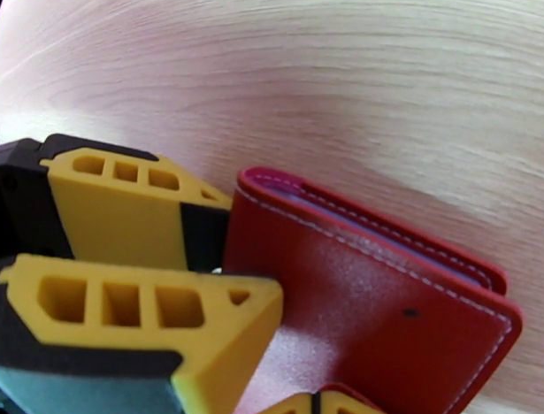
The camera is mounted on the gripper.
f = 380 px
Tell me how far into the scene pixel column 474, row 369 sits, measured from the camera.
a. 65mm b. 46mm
a

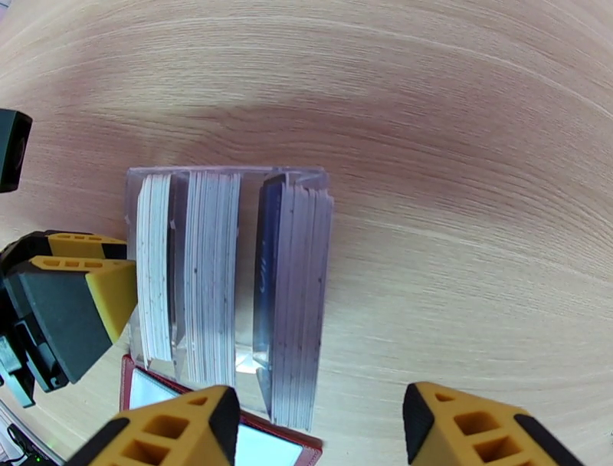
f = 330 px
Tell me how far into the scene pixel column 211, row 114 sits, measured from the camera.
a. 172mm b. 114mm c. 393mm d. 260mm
a

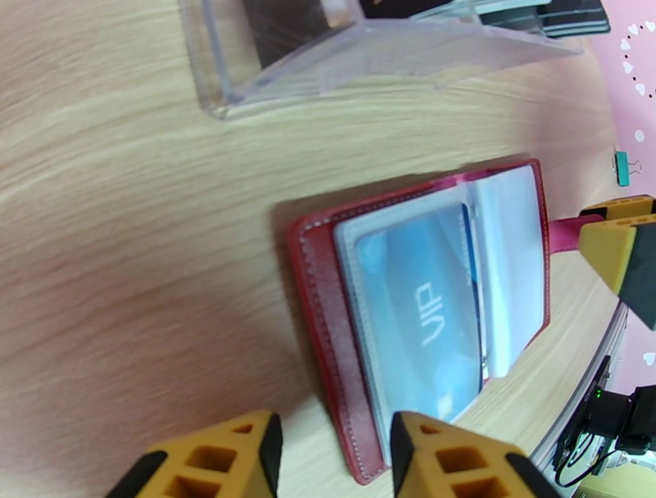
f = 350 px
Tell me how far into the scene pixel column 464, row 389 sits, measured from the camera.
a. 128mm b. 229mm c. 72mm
a

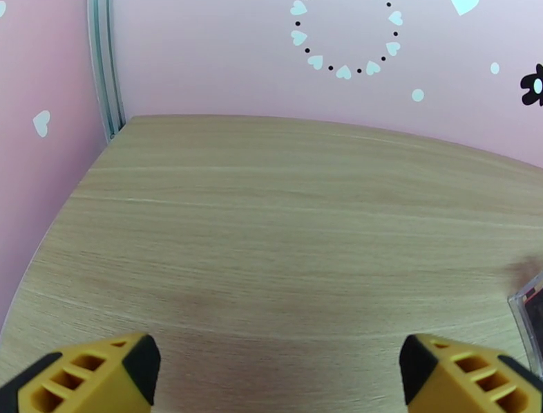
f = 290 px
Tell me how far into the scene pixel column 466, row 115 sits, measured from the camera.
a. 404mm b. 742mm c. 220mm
a

